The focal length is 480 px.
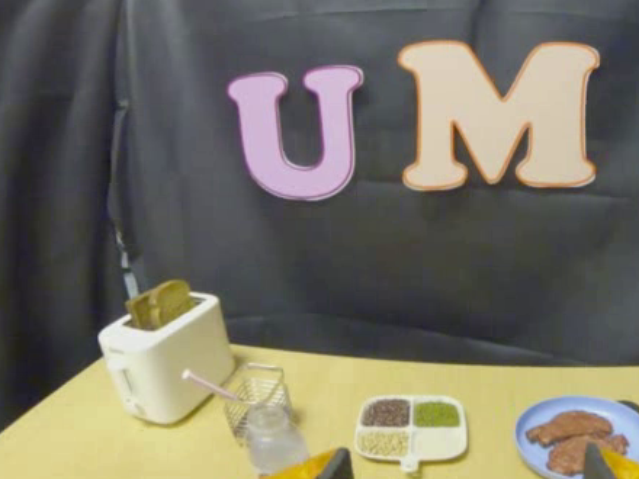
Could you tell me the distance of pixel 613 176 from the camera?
70.2cm

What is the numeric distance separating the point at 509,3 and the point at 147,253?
1024 millimetres

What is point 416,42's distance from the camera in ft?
2.58

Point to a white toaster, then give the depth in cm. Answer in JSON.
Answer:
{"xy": [164, 357], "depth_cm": 67.7}

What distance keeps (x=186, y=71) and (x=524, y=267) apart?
871 millimetres

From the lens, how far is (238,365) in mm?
876

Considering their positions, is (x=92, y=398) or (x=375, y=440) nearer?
(x=375, y=440)

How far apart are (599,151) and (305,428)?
711mm

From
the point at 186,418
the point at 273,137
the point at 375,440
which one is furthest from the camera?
the point at 273,137

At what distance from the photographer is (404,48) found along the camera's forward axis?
2.617ft

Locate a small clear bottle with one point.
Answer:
[273, 440]

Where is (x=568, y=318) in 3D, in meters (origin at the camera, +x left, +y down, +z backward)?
(-0.460, 0.171, -0.791)

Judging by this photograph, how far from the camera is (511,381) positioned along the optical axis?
70.9 centimetres

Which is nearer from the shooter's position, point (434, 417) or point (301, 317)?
point (434, 417)

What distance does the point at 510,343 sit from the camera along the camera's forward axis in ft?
2.83

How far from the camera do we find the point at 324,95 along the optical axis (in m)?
0.89

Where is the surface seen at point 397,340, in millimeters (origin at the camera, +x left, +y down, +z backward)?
(-158, 243, -973)

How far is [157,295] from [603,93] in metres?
0.84

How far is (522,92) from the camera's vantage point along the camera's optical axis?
734 millimetres
